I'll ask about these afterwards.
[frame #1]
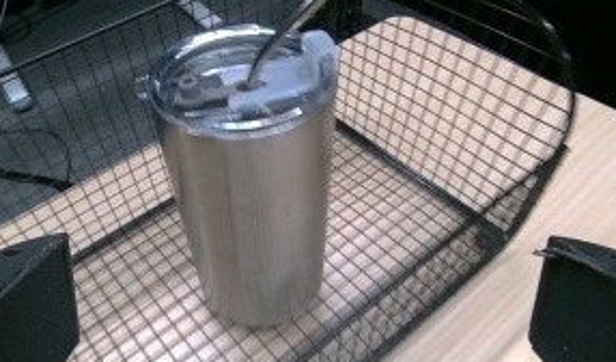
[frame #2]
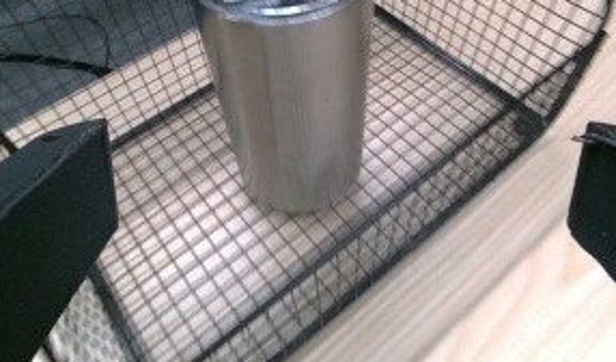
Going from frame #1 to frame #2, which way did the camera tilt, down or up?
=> down
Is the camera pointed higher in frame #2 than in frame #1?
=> no
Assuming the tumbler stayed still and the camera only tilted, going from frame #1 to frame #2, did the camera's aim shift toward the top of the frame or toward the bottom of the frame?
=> toward the bottom of the frame
